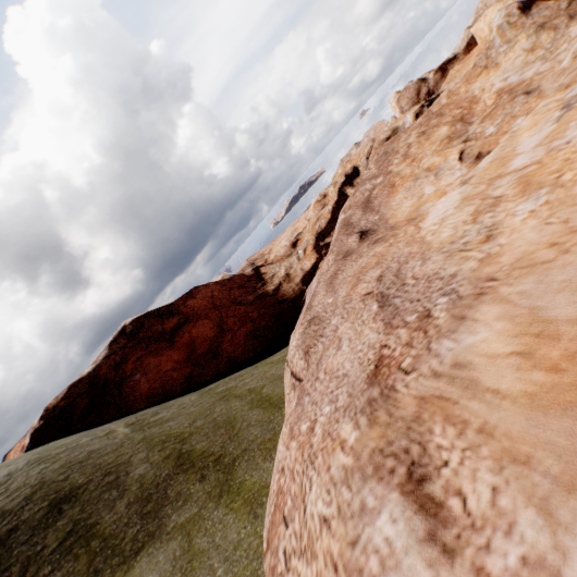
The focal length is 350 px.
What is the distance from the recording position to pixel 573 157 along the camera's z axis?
7727 mm

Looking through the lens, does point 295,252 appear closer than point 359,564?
No

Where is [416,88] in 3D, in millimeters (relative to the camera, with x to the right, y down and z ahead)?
(21304, -33153, 57159)

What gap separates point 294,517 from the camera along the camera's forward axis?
6.40 metres

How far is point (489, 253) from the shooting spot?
755 centimetres

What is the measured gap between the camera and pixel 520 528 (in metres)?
3.21

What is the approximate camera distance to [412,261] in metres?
10.2

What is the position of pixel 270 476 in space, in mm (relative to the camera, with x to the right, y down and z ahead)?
(-474, 5066, 9403)

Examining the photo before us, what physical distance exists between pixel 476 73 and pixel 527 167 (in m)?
20.8

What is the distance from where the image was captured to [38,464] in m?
14.9

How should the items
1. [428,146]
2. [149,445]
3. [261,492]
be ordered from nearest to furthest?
1. [261,492]
2. [149,445]
3. [428,146]

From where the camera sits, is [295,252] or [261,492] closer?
[261,492]

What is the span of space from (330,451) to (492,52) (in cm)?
2851

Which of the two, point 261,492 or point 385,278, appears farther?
point 385,278

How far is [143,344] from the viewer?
25.7 m

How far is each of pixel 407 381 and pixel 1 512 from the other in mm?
14366

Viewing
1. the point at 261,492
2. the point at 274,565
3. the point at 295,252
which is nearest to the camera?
the point at 274,565

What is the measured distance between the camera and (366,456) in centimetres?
512

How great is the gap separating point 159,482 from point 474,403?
405 inches

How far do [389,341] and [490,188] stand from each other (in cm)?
560

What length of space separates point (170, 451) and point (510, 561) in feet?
39.0

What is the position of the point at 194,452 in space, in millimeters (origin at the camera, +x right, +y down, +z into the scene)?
(-3202, 5607, 12025)

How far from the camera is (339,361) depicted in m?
9.08
